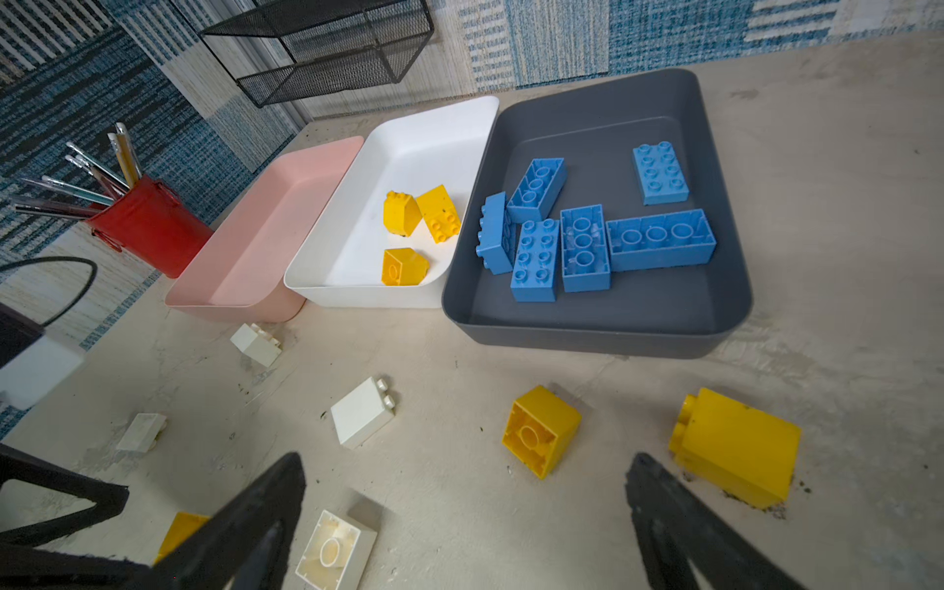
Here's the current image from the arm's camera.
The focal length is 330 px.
Comparing the yellow lego seen at (735,445) and the white tray seen at (424,150), the object at the smaller distance from the gripper's fingertips is the yellow lego.
The photo shows the white lego seen at (362,410), relative to the yellow lego seen at (735,445), on the left.
toward the white tray seen at (424,150), the camera-relative depth direction for the white lego seen at (362,410): farther
The way the white lego seen at (362,410) must go, vertically in the frame, to land at the white tray seen at (424,150) is up.
